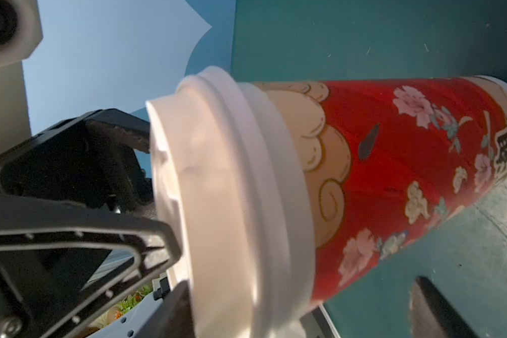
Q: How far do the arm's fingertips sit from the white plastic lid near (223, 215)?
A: Approximately 3.6 centimeters.
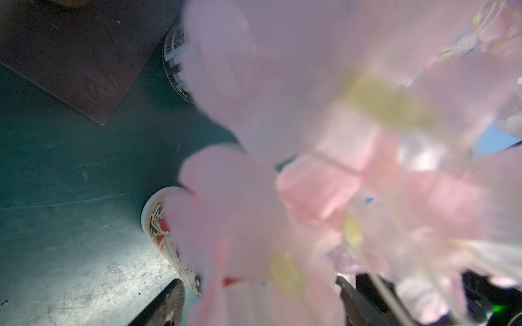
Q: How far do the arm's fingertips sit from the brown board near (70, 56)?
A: Approximately 18.8 centimeters.
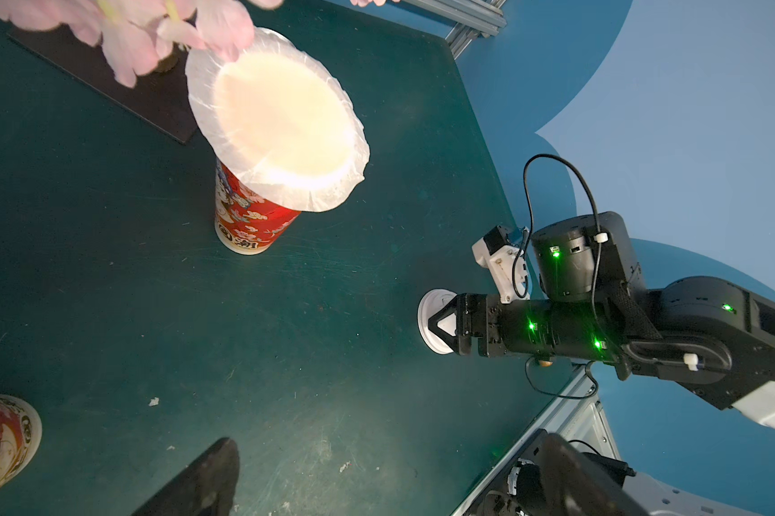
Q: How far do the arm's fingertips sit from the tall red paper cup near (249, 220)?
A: Approximately 19.6 centimeters.
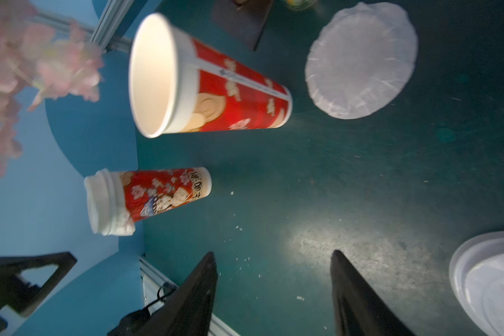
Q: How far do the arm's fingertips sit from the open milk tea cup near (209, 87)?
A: Approximately 12.7 centimeters.
